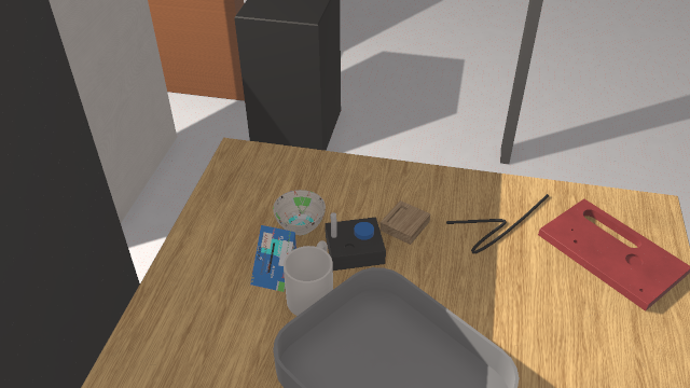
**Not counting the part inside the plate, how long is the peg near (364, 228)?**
0.9 cm

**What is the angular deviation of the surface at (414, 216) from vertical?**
90 degrees

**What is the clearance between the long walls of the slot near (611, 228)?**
2.7 cm

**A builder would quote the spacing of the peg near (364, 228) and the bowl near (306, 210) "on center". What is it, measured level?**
11.4 cm

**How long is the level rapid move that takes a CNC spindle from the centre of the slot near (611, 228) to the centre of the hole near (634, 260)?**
7.2 cm

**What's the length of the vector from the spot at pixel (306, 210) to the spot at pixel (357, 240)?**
12.3 cm

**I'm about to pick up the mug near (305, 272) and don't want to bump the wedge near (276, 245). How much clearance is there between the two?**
0.8 cm

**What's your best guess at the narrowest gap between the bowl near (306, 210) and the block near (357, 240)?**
0.7 cm

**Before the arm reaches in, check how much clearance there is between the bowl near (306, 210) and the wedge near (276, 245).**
3.3 cm

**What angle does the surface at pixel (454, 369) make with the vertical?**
90 degrees

